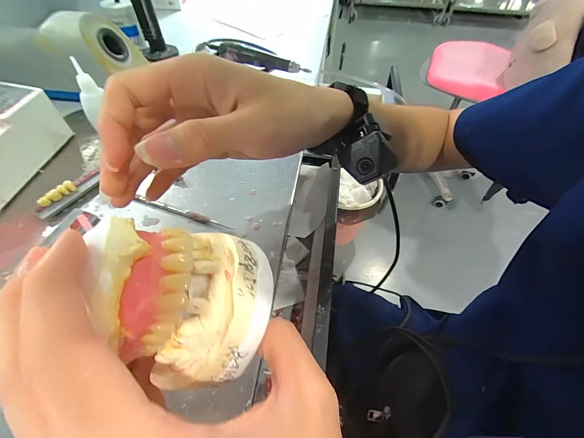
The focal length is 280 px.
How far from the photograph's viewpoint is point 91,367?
7.2 cm

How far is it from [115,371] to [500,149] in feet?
1.080

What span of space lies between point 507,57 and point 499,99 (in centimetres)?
118.4

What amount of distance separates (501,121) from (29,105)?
0.480 metres

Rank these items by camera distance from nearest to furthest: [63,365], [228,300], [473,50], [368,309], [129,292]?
1. [63,365]
2. [129,292]
3. [228,300]
4. [368,309]
5. [473,50]

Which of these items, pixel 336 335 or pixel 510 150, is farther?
pixel 336 335

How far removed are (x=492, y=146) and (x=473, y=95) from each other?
119.2 centimetres

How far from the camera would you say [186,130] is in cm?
14.0

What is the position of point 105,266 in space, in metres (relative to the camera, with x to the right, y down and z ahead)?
(-0.063, 0.016, 0.094)

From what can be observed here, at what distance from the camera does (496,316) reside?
1.102ft

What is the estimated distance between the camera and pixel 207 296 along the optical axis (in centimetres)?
11.5

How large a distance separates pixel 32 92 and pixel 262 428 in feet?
1.301

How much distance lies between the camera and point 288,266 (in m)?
0.402

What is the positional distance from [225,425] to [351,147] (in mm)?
168

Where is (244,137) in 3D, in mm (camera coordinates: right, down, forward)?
(-26, -44, 151)

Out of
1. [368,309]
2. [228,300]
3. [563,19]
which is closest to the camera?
[228,300]

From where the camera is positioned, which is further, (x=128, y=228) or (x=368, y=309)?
(x=368, y=309)

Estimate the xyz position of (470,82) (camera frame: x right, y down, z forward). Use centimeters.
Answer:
(73.2, -55.9, 115.1)

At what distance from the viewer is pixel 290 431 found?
9.6 cm

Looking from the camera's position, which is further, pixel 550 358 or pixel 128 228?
pixel 550 358

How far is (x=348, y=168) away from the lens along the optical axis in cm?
19.6

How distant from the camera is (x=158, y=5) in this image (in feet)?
2.258

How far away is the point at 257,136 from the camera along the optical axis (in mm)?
152
